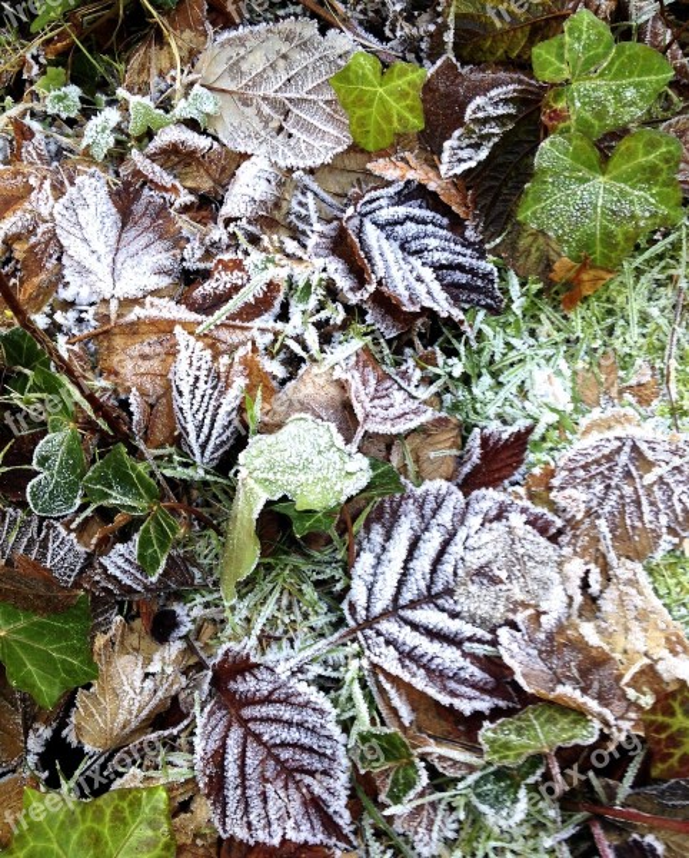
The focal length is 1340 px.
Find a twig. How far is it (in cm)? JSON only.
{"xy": [672, 352], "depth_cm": 49.2}
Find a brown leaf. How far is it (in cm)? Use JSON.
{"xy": [183, 162], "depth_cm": 52.8}
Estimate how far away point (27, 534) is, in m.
0.494
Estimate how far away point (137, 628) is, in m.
0.485
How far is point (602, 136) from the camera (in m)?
0.505
